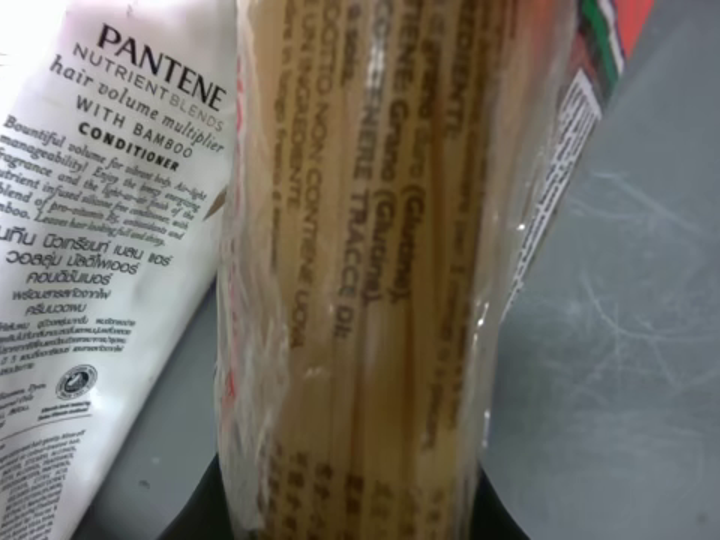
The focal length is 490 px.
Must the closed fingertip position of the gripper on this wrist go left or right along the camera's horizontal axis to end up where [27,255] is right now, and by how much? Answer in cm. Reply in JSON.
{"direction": "left", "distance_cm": 4.7}

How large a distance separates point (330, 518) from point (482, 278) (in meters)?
0.04

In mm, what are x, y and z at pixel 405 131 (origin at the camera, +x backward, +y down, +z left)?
(-62, -18, -6)

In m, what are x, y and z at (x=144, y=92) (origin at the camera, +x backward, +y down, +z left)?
(-0.077, -0.029, 0.035)

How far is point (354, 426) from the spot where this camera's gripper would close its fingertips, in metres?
0.03

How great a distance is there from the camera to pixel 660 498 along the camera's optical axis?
0.360 feet

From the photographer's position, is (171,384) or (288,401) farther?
(171,384)

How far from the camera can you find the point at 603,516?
0.367 ft

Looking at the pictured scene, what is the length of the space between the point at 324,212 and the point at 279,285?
1.3 cm

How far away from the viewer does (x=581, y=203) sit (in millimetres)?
107

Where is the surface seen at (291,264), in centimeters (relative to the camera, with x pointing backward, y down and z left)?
(-6.8, -0.1, 1.0)

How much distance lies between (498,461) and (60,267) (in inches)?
3.98

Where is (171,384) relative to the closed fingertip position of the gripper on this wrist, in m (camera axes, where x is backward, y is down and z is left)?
(-0.024, -0.005, 0.041)

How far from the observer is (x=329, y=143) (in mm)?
65

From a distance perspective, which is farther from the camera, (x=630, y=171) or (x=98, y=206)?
(x=630, y=171)

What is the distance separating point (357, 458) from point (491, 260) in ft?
0.11

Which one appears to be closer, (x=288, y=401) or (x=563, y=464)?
(x=288, y=401)

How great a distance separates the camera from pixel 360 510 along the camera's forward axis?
0.07m

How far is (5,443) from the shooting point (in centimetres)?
8.8

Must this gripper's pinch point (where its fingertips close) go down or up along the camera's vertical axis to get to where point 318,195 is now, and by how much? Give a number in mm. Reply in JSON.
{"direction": "up", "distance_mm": 44}

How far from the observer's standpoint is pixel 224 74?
0.08 metres

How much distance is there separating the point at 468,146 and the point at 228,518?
0.184 feet

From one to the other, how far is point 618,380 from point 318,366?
0.251ft

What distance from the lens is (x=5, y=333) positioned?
0.08 metres

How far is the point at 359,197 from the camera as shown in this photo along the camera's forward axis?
64 mm
